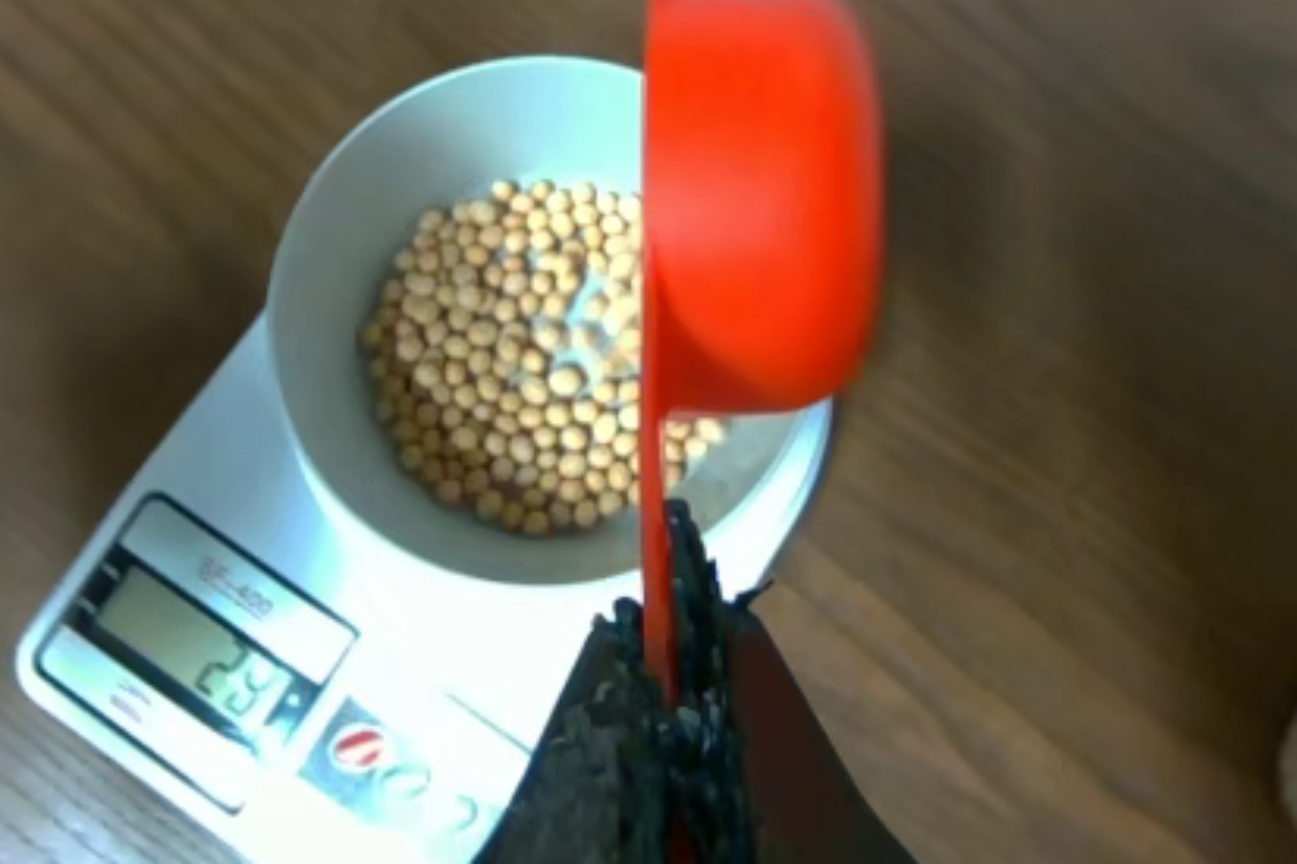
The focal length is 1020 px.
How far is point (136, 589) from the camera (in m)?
0.263
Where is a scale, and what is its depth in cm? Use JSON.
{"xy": [318, 683], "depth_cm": 26.0}
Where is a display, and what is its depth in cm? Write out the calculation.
Position in the image: (186, 642)
Edges: (113, 588), (271, 707)
Size in the image = √((271 - 113)² + (707 - 588)²) = 198 px
Physical size ≈ 5.2 cm
Distance = focal length × physical size / size in the image = 1020 × 5.2 / 198 = 26.8 cm
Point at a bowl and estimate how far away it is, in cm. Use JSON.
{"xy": [519, 120], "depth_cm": 24.4}
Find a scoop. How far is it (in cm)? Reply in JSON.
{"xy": [758, 199], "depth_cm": 10.6}
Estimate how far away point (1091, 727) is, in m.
0.289
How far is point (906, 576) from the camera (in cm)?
29.5
